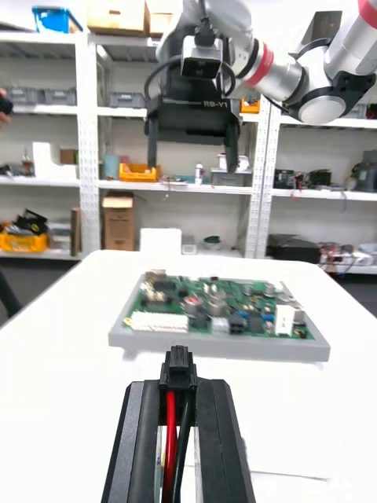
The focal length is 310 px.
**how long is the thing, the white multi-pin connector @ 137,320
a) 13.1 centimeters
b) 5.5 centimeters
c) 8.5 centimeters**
b

